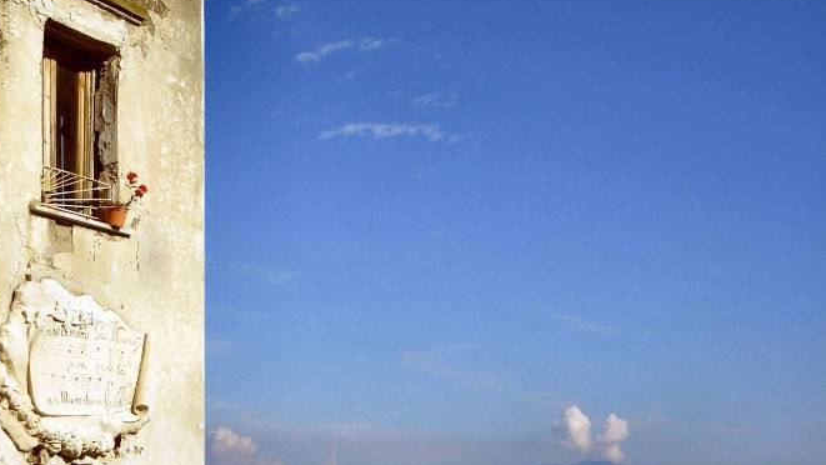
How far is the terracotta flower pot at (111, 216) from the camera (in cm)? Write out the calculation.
Edge pixels: (97, 215), (128, 215)
Actual size ≈ 21.2 cm
Apparent size = 128 - 97 = 31 px
Focal length ≈ 1180 px
Distance from the camera = focal length · actual size / apparent size = 1180 · 21.2 / 31 = 807.0 cm
